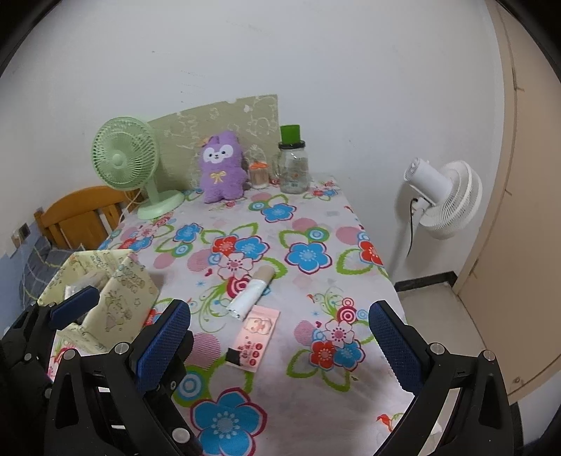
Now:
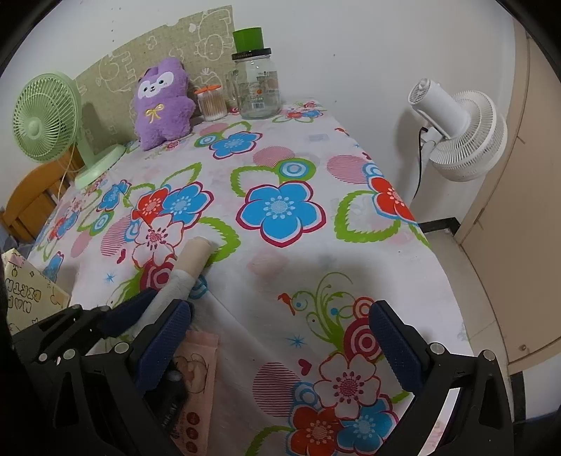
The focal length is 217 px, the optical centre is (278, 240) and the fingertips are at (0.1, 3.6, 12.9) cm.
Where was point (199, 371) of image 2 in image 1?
[267, 325]
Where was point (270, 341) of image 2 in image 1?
[303, 312]
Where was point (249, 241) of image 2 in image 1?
[292, 271]
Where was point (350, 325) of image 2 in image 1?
[340, 308]
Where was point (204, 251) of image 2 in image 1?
[272, 273]
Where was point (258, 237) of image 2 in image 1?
[296, 269]
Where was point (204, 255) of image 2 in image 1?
[271, 274]
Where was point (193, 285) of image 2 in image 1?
[264, 288]
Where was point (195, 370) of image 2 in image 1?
[265, 324]
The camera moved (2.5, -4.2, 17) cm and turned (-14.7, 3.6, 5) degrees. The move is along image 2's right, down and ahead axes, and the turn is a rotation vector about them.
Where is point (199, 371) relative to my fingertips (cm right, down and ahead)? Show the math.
Match in image 1: (267, 325)
Lens distortion: too large to triangulate
Estimated depth ≈ 10.9 cm
Right of the camera ≈ -4.9 cm
Down from the camera ≈ 8.1 cm
From the fingertips = (right, down, depth) - fingertips = (-4.9, 8.1, 10.9) - (0.1, 3.6, 12.9) = (-5.0, 4.5, -2.0) cm
Would the fingertips close on that exact spot? no
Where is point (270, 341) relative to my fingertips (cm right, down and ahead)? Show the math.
Match in image 1: (303, 312)
Lens distortion: small
With the camera's turn undone = (303, 312) rotated by (14.7, -3.6, -5) degrees = (292, 252)
Parallax in y = 252 - 341 = -89 px
Pixels from centre = 252 - 240 = 12 px
Depth = (focal length * move down - pixels from centre * move ahead) / parallax = (217 * (-4.2) - 12 * 17) / (-89) = (-911.4 - 204) / (-89) = -1115.4 / (-89) = 12.5 cm
Right of the camera ≈ -0.5 cm
Down from the camera ≈ 6.3 cm
From the fingertips = (right, down, depth) - fingertips = (-0.5, 6.3, 12.5) - (0.1, 3.6, 12.9) = (-0.6, 2.7, -0.4) cm
Would the fingertips close on that exact spot? no
